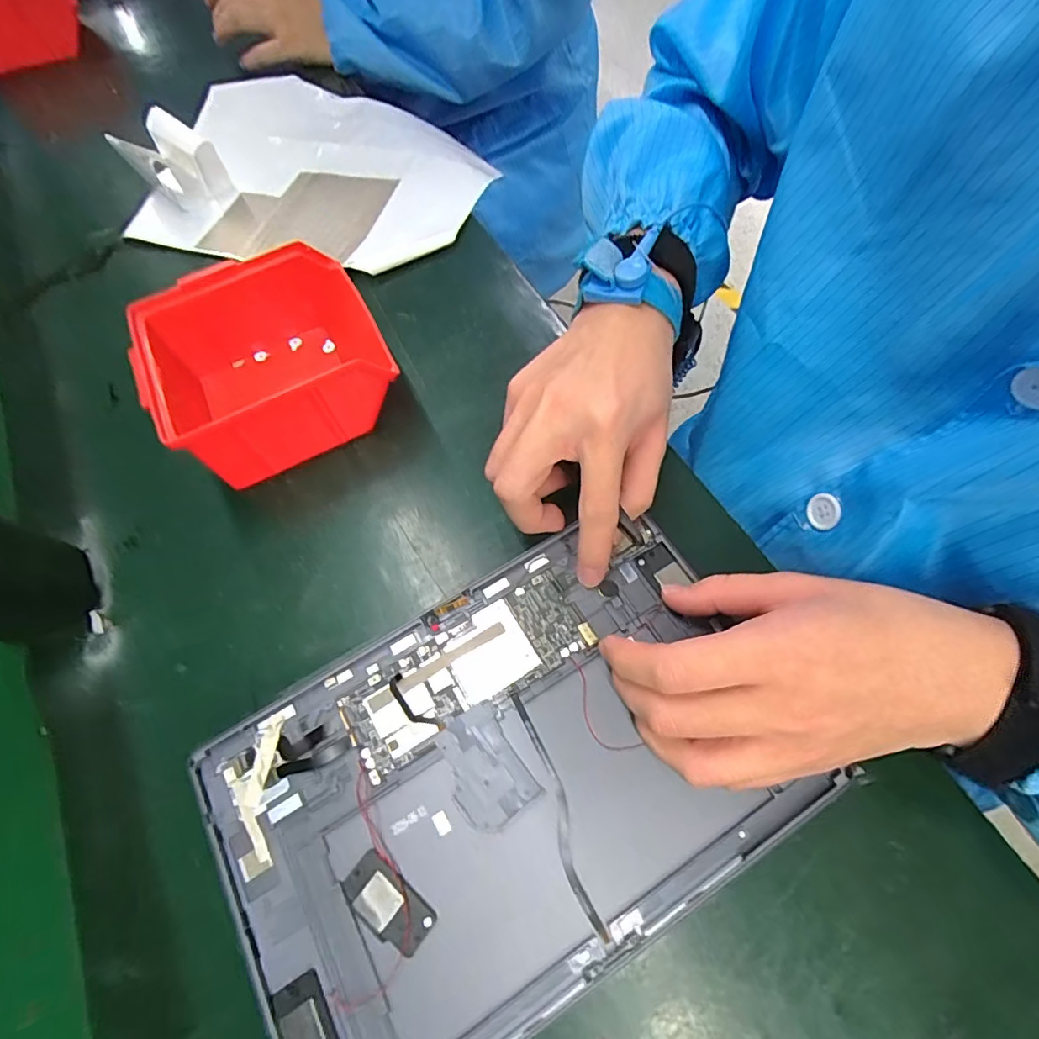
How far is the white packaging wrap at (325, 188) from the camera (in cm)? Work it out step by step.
Edges: (106, 136), (494, 181)
Real size: about 33.4 cm
Apparent size = sqrt((494 - 106)^2 + (181 - 136)^2) = 391 px
Focal length: about 520 px
Distance = focal length * real size / apparent size = 520 * 33.4 / 391 = 44.4 cm
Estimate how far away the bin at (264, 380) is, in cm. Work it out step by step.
Edges: (144, 409), (367, 306)
Real size: about 15.9 cm
Apparent size = sqrt((367 - 144)^2 + (409 - 306)^2) = 246 px
Distance = focal length * real size / apparent size = 520 * 15.9 / 246 = 33.6 cm
